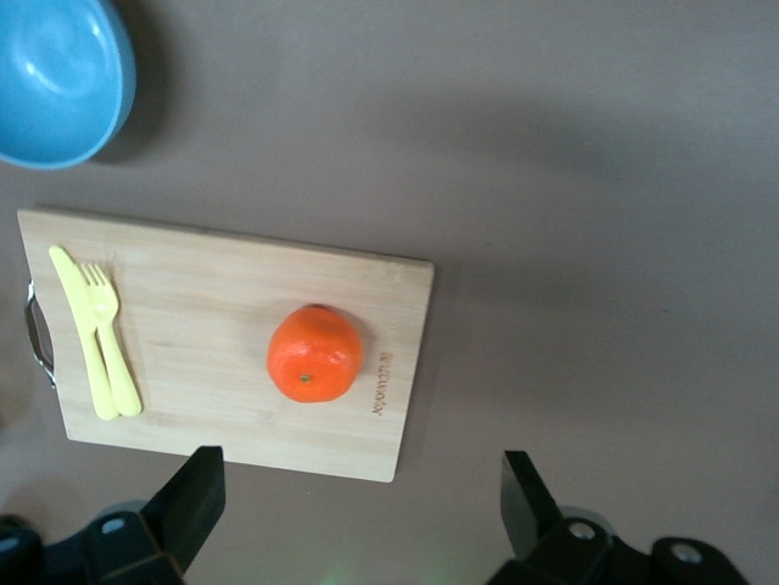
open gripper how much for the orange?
around 2.9 inches
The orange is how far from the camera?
around 13.8 inches
